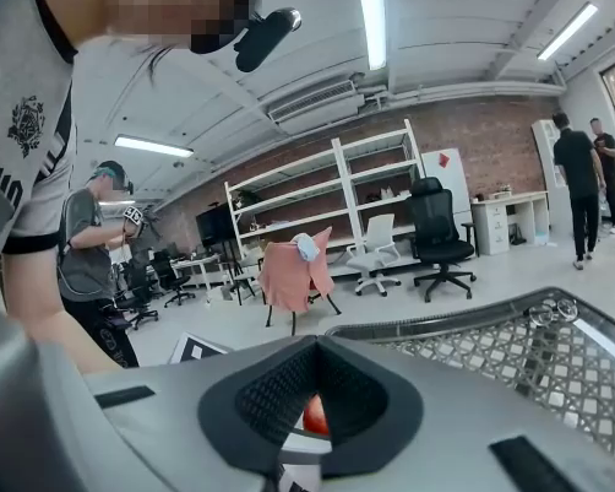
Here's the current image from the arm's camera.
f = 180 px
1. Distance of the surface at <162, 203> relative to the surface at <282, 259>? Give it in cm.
~477.4 cm
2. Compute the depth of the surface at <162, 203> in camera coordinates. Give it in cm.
~411.4 cm
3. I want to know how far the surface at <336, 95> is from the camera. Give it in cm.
~186.4 cm
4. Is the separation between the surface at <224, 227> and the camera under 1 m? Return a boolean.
False
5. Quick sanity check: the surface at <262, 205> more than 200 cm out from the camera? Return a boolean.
True
